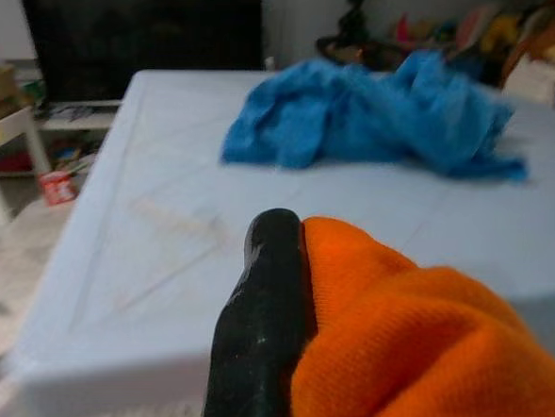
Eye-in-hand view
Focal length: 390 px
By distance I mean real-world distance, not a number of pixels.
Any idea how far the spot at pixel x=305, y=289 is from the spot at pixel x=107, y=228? 256 millimeters
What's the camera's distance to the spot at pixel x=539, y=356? 66 millimeters
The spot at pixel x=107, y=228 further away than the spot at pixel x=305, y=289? yes
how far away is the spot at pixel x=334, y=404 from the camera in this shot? 56 millimeters
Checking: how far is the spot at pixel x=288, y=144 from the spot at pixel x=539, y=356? 344 millimeters
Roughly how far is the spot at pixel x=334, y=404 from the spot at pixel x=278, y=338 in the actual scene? 13 millimeters
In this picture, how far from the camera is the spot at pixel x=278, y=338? 61 millimeters
